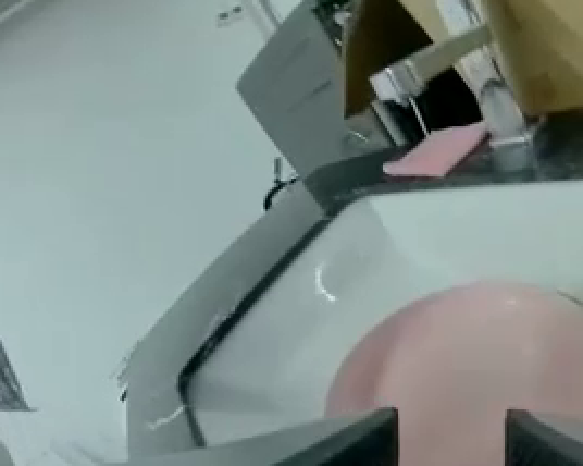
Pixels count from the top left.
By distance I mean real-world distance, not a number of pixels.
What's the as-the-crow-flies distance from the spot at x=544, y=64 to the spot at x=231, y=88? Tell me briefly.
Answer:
Somewhere around 2328 millimeters.
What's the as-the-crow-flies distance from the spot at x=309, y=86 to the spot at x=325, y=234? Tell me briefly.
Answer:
Somewhere around 473 millimeters.
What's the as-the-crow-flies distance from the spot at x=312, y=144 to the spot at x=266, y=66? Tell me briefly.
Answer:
Somewhere around 236 millimeters.
